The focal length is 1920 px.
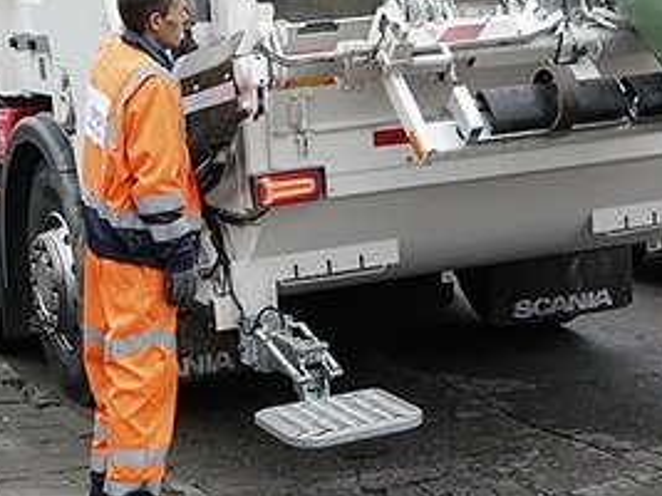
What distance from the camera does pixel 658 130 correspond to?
671 cm

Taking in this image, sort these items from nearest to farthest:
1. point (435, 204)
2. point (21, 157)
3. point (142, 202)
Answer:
point (142, 202), point (435, 204), point (21, 157)

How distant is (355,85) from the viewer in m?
6.31

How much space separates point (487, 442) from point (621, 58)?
1.46 meters

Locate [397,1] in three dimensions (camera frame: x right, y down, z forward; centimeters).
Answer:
(22, -80, 619)

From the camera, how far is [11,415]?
7.57m

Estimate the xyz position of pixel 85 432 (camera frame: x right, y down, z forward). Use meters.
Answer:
(-0.92, 0.69, 7.23)

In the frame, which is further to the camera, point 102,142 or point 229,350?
point 229,350

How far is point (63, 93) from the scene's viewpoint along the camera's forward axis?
7499 millimetres

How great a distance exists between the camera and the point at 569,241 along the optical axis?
7041 millimetres

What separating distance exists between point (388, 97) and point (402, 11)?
30 cm

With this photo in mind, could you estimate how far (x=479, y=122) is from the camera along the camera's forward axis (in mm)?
5969

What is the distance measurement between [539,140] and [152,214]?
1501 mm

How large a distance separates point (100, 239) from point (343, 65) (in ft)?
3.46

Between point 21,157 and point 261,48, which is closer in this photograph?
point 261,48

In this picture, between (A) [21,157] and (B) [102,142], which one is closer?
(B) [102,142]

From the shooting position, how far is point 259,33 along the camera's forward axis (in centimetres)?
613

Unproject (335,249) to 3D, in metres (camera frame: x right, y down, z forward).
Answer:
(0.02, 0.00, 6.59)

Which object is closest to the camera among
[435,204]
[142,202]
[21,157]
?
[142,202]

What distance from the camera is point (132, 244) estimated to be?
560cm

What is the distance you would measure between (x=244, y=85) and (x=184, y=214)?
2.21ft

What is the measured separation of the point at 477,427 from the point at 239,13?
1.89 m

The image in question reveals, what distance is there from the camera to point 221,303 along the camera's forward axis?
6.52 meters
